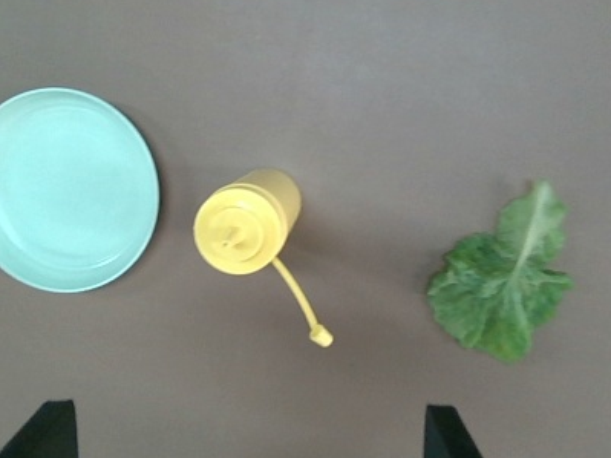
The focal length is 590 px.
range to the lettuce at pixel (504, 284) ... 55.0 cm
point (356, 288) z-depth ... 58.1 cm
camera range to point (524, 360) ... 57.9 cm
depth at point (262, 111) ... 55.9 cm
